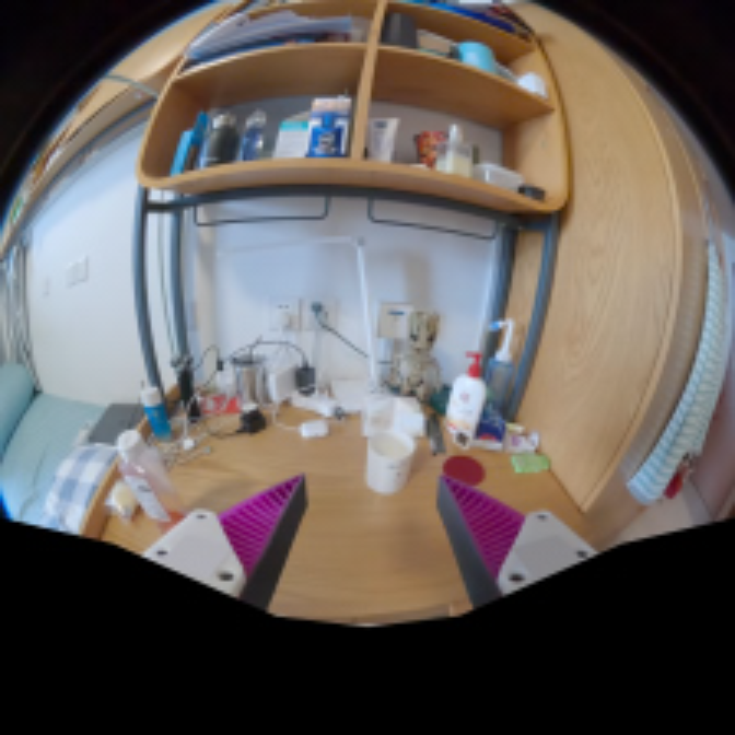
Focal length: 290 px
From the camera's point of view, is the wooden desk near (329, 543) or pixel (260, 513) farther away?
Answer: wooden desk near (329, 543)
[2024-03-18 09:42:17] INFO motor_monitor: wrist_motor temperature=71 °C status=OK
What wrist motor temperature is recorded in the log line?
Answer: The recorded wrist motor temperature is 71 °C.
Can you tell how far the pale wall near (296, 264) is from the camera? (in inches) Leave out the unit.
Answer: 25.2
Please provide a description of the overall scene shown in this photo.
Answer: The photo shows a wooden desk against a pale wall, with a wooden shelf unit mounted above it on a grey metal frame. Bottles, cables and a white cup are among the items on the desk, while the shelves hold papers, bottles and other small objects. Two gripper jaws with purple ridged surfaces extend into view from the lower edge.
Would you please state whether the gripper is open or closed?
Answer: The gripper is open.
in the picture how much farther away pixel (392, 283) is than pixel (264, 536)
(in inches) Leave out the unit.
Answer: 23.6
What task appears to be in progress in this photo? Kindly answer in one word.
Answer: Grasping
